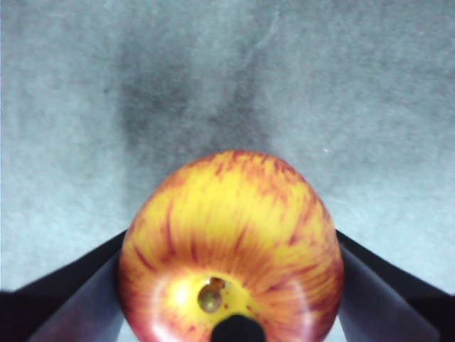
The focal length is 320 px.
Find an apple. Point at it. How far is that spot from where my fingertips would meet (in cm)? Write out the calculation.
Where the fingertips would meet: at (232, 231), depth ≈ 13.4 cm
Apple: at (232, 236), depth ≈ 8.0 cm
Forward = object depth - fingertip depth = 8.0 - 13.4 = -5.4 cm
Right of the fingertips ≈ 0.0 cm
Down from the fingertips ≈ -0.9 cm
Distance = sqrt(forward^2 + right^2 + down^2) = sqrt((-5.4)^2 + 0.0^2 + (-0.9)^2) = 5.5 cm
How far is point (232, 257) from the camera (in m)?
0.08
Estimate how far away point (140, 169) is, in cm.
14.1
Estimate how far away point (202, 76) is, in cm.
13.0
